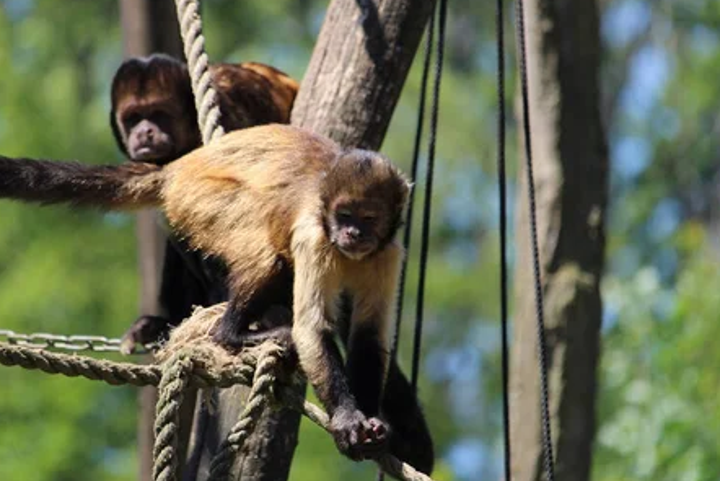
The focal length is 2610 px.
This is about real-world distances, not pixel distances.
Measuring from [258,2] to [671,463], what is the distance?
3131cm

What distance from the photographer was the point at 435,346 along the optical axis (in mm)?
50481

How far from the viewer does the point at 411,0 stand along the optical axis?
10890 mm

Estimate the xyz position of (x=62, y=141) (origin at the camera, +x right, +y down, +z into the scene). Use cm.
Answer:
(-406, -136, 3557)

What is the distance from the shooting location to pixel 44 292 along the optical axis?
1301 inches

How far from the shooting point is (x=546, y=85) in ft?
45.4

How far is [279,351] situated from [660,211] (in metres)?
42.2

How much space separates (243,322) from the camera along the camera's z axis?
958 cm

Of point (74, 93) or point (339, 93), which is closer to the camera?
point (339, 93)

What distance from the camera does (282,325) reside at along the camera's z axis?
9.76 m

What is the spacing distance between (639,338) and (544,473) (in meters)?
6.54

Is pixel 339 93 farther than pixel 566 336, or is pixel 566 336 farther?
pixel 566 336

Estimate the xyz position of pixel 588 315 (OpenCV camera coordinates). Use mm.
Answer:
(1201, 393, 13679)

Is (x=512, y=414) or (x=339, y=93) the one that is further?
(x=512, y=414)

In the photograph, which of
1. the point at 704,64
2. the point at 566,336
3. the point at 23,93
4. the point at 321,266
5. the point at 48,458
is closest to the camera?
the point at 321,266

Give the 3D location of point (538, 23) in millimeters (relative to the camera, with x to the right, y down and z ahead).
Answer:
(938, -1140, 13707)

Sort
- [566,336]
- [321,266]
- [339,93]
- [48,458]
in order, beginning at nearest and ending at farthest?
[321,266]
[339,93]
[566,336]
[48,458]

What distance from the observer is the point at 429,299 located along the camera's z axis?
45509 millimetres

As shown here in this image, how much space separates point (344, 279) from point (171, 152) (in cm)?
371

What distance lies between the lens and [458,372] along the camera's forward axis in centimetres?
5083

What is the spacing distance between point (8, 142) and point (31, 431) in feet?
19.7

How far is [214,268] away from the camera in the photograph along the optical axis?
10458mm

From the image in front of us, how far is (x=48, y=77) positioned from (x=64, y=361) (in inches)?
1338
